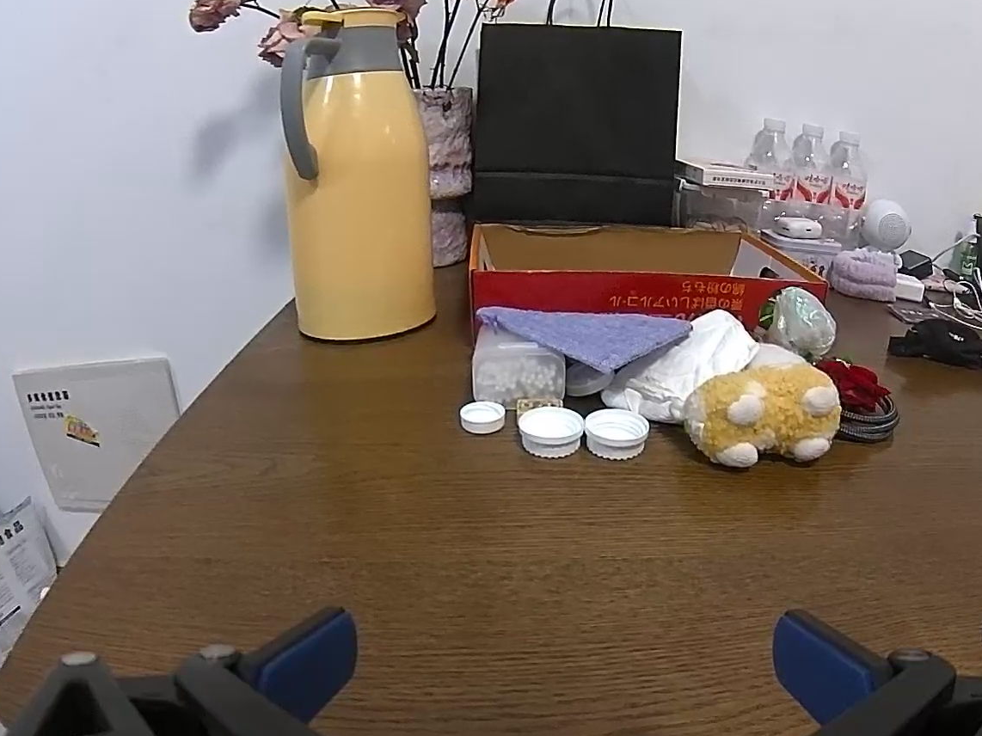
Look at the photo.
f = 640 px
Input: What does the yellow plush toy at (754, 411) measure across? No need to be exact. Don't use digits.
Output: Five centimetres.
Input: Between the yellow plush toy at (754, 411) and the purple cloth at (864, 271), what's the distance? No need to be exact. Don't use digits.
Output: Fifty-three centimetres.
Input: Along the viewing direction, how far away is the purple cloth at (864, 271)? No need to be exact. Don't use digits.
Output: Seventy-six centimetres.
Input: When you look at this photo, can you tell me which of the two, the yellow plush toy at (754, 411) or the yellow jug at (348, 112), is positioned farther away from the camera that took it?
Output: The yellow jug.
